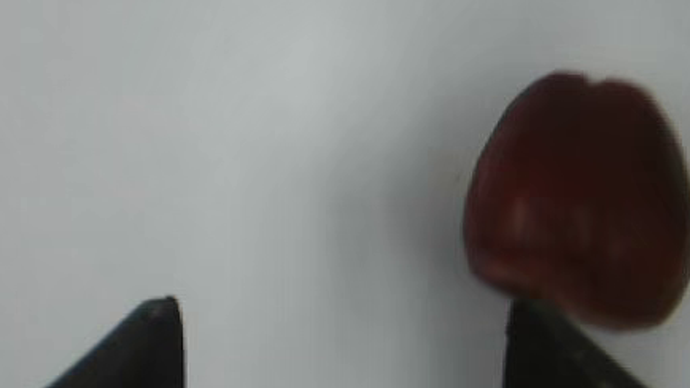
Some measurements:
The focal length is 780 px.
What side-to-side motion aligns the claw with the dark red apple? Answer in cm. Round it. Roughly 7 centimeters right for the dark red apple.
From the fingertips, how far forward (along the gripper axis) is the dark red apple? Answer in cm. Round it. Estimated 11 centimeters.
